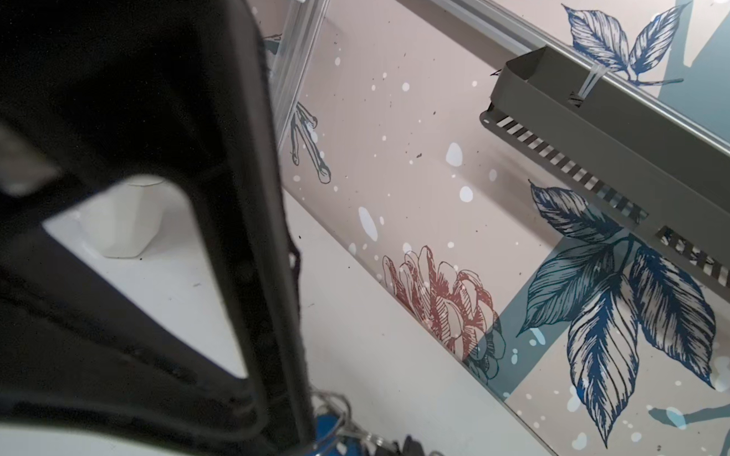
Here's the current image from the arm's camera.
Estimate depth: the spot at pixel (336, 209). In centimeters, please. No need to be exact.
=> 75
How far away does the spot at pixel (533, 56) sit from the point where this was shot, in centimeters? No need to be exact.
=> 43
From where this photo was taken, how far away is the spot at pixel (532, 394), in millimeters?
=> 564
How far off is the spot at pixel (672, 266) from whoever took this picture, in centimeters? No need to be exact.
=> 44
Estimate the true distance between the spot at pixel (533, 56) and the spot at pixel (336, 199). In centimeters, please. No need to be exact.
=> 42
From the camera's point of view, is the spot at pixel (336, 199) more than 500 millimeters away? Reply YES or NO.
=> YES.
